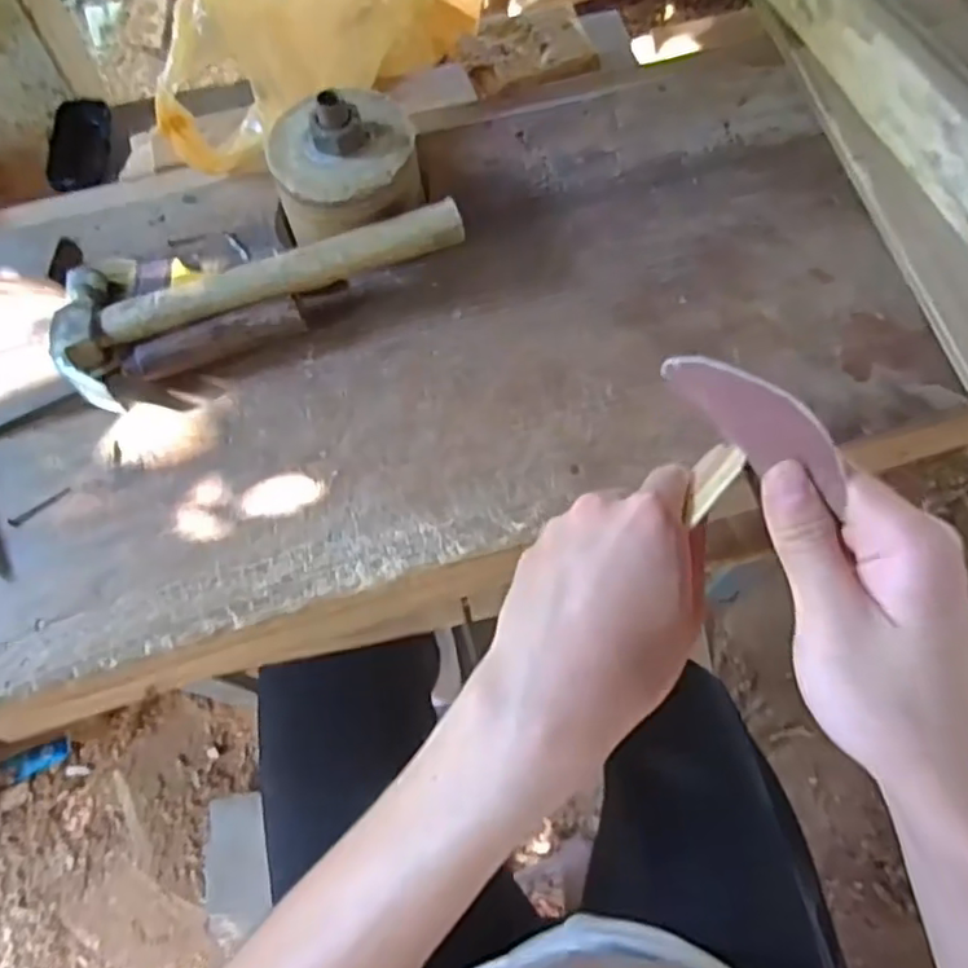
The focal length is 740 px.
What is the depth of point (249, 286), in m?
0.49
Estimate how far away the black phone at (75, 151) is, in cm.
73.3
